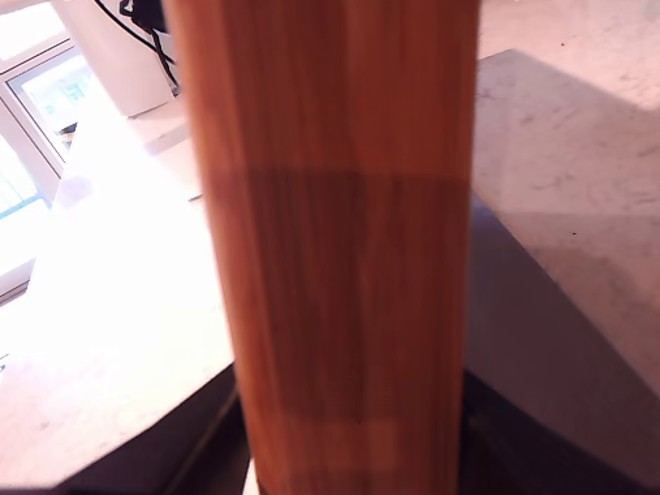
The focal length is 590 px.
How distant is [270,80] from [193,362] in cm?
25.2

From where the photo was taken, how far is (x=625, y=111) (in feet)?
1.042

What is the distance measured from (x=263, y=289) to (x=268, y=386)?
0.055ft

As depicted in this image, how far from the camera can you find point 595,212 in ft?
0.857

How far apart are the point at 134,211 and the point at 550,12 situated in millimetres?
389

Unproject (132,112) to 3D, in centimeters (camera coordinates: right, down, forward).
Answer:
(-27.8, -19.0, 83.7)

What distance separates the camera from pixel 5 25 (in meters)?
2.446

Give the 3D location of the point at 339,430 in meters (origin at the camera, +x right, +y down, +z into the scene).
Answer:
(0.001, 0.027, 0.086)

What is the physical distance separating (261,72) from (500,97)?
1.203ft

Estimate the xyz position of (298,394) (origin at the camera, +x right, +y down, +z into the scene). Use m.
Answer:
(-0.004, 0.021, 0.083)

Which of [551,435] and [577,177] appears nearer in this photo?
[551,435]

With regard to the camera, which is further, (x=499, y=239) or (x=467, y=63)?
(x=499, y=239)

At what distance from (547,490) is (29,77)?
288.7 centimetres

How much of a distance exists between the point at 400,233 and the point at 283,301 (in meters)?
0.017

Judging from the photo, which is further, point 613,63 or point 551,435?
point 613,63

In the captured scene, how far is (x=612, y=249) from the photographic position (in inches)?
9.42

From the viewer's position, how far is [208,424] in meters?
0.097

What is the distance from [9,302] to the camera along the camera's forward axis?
256.7 centimetres

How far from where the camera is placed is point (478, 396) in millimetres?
106

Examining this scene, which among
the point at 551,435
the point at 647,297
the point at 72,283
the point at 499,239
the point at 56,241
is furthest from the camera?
the point at 56,241

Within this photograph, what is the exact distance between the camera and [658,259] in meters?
0.225

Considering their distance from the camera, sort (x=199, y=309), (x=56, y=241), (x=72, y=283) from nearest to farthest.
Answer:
(x=199, y=309) → (x=72, y=283) → (x=56, y=241)

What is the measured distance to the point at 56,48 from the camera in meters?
2.551
